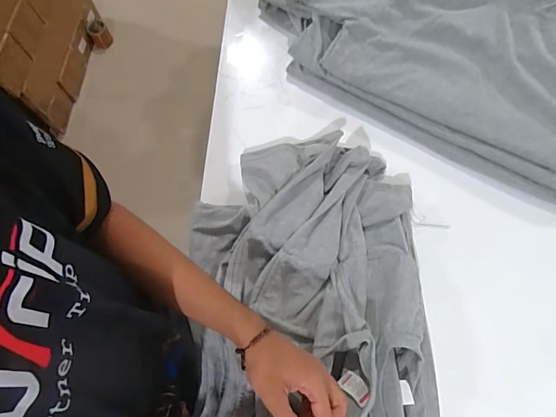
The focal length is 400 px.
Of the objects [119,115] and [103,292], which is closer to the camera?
[103,292]

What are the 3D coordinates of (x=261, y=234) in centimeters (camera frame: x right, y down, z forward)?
(-2.4, 3.7, 57.4)

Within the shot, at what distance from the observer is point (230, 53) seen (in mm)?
746

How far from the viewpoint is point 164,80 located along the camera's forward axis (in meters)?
1.680

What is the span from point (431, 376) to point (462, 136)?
1.201ft

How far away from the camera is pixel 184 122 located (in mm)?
1671

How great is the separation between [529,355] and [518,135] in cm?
33.2

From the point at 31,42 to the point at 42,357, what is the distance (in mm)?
1534

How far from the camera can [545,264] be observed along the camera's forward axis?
0.625m

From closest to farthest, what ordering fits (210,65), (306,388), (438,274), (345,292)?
(306,388) < (345,292) < (438,274) < (210,65)

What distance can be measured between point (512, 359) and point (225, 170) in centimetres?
52.7

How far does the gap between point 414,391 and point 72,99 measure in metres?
1.758

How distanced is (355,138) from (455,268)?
0.874 ft

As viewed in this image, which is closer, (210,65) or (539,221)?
(539,221)

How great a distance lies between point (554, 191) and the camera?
628mm

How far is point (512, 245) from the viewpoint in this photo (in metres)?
0.633

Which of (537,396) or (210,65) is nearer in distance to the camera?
(537,396)

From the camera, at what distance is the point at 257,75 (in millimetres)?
719

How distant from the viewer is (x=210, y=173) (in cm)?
65.2

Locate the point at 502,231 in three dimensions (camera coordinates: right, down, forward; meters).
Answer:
(0.353, 0.036, 0.636)

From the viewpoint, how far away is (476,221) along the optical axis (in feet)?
2.109

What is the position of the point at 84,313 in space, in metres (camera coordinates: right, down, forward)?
(-0.151, 0.082, 0.304)

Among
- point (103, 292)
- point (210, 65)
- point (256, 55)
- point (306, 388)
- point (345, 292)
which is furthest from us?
point (210, 65)
